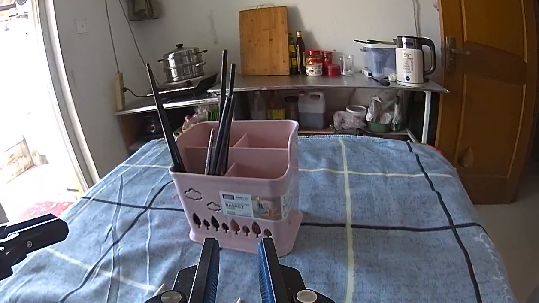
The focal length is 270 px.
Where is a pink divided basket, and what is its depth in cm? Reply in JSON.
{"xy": [246, 204], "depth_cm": 29.1}
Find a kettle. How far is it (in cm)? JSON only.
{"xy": [410, 57], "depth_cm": 88.5}
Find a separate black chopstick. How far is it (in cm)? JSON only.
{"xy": [172, 145], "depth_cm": 31.9}
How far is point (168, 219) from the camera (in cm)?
40.5
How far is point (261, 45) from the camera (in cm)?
143.5
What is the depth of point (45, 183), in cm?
242.4
